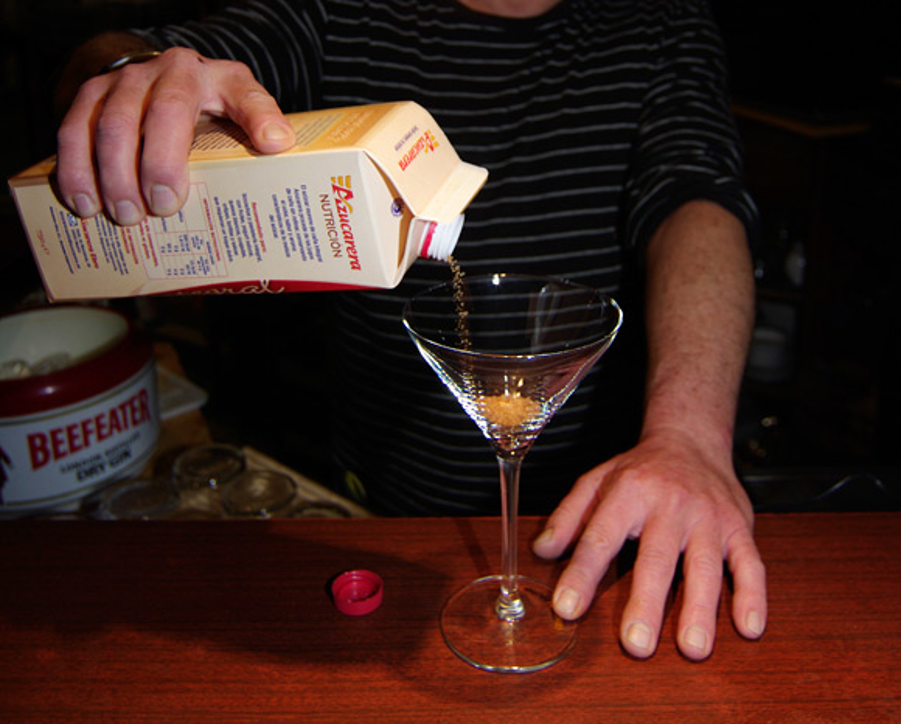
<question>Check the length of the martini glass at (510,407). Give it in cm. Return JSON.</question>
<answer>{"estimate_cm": 18.5}</answer>
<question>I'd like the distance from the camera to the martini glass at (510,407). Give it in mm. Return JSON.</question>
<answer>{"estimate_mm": 555}</answer>
